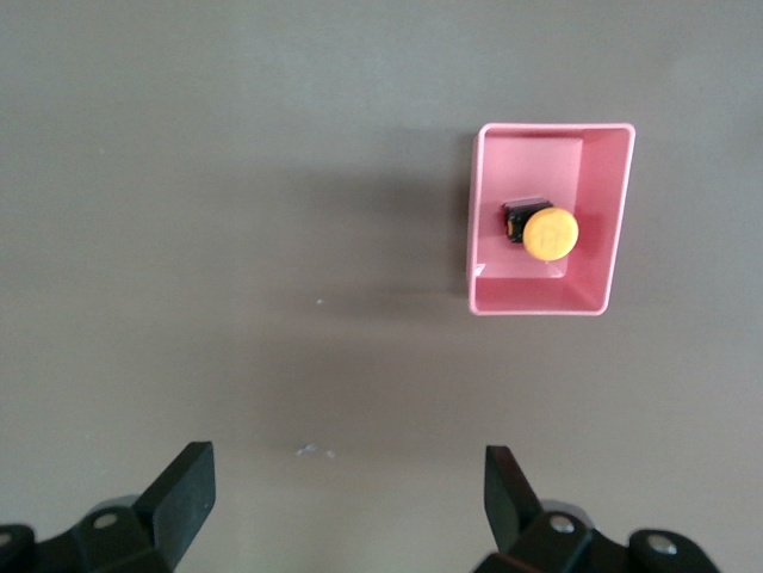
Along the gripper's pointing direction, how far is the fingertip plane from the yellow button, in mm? 178 millimeters.
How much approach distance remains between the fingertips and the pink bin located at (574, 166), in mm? 245 millimeters.
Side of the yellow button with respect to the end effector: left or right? Right.
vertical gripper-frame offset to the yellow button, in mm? 75 millimeters up.
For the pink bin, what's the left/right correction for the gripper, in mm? 175 millimeters to the right.
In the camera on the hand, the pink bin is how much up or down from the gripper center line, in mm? 136 millimeters up.
